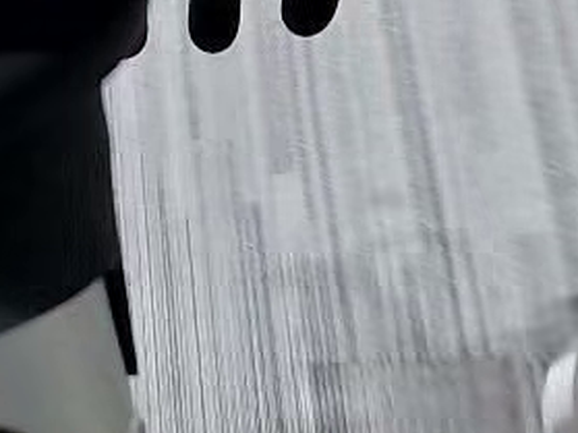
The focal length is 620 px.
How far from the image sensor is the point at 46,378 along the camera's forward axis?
2.66 inches

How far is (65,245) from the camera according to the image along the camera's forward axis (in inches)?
2.50

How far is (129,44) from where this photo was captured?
2.45 inches

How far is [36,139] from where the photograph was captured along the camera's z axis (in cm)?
5.4

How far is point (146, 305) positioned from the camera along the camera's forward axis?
0.56 meters

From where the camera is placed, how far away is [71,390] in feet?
0.23

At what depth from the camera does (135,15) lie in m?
0.06
